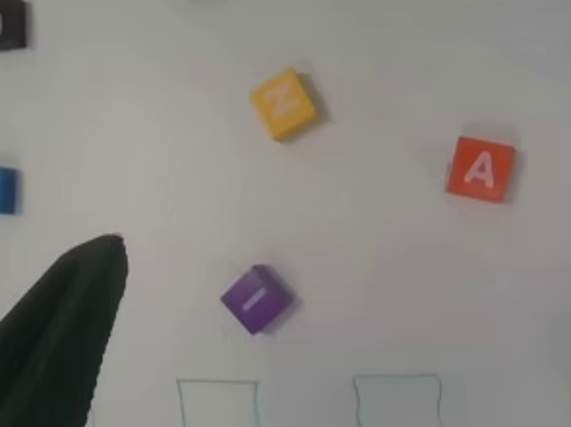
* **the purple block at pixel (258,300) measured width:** 3.3 cm
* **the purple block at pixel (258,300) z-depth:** 36.3 cm
